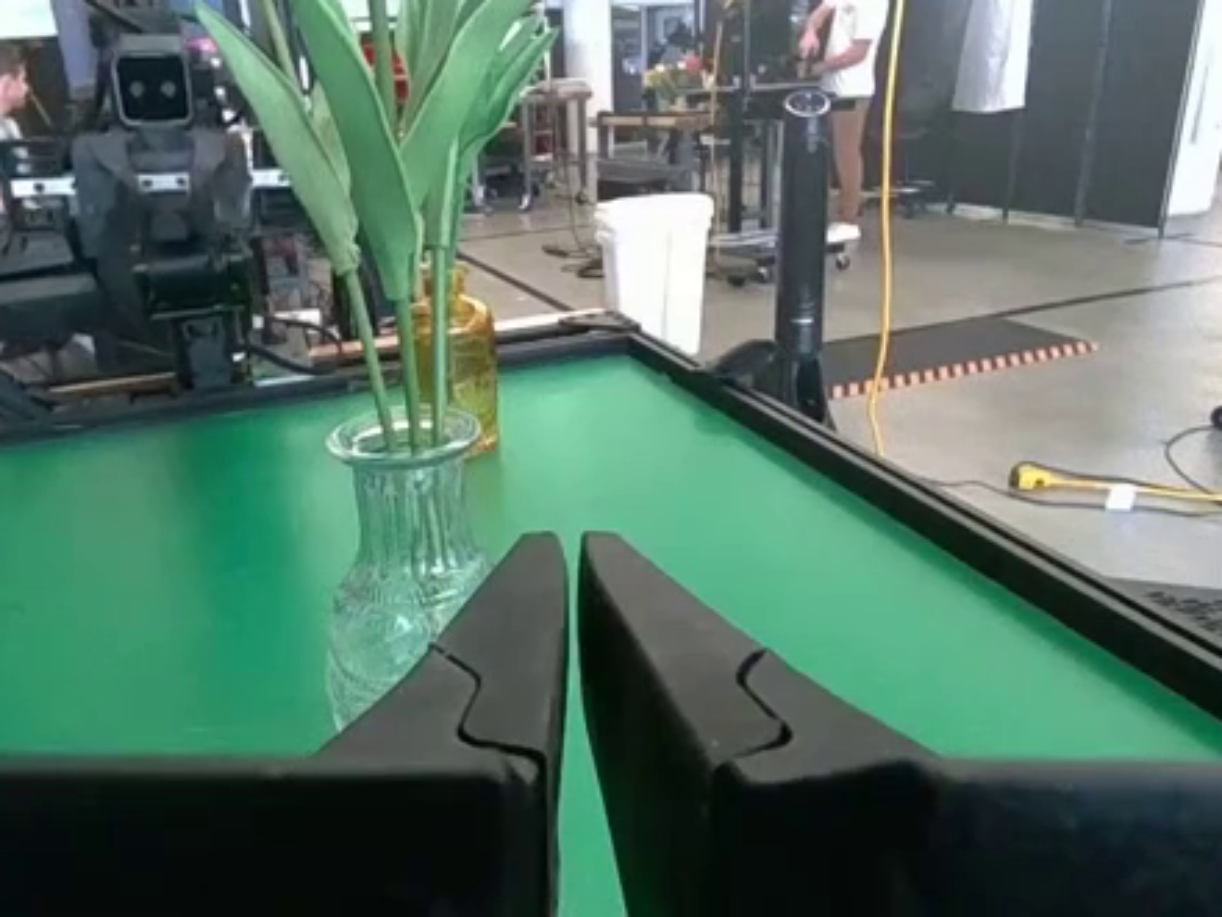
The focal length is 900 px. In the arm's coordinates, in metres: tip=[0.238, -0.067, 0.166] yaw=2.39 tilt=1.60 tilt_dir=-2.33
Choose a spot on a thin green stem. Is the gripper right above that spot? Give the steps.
Thin green stem: pixel (379, 40)
Spot straight below the gripper: below the picture
Offset right in the picture ≈ -0.029 m
Offset up in the picture ≈ 0.116 m
Picture right, in the arm's axes = (cos(yaw), sin(yaw)) = (cos(2.39), sin(2.39)) = (-0.731, 0.683)
Picture up, in the arm's axes = (-sin(yaw), cos(yaw)) = (-0.683, -0.731)
Move = offset right * picture right + offset up * picture up = -0.029 * (-0.731, 0.683) + 0.116 * (-0.683, -0.731) = (-0.058, -0.105) m
Target = tip + move = (0.238, -0.067) + (-0.058, -0.105) = (0.180, -0.172) m
Length of the move = sqrt((-0.058)^2 + (-0.105)^2) = 0.120 m
Lined up (within 0.02 m)? 0.120 >= 0.02, so no
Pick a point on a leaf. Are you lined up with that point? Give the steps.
Leaf: pixel (317, 182)
Spot straight below the gripper: below the picture
Offset right in the picture ≈ -0.065 m
Offset up in the picture ≈ 0.212 m
Picture right, in the arm's axes = (cos(yaw), sin(yaw)) = (cos(2.39), sin(2.39)) = (-0.731, 0.683)
Picture up, in the arm's axes = (-sin(yaw), cos(yaw)) = (-0.683, -0.731)
Move = offset right * picture right + offset up * picture up = -0.065 * (-0.731, 0.683) + 0.212 * (-0.683, -0.731) = (-0.097, -0.199) m
Target = tip + move = (0.238, -0.067) + (-0.097, -0.199) = (0.141, -0.266) m
Length of the move = sqrt((-0.097)^2 + (-0.199)^2) = 0.221 m
Lined up (within 0.02 m)? 0.221 >= 0.02, so no
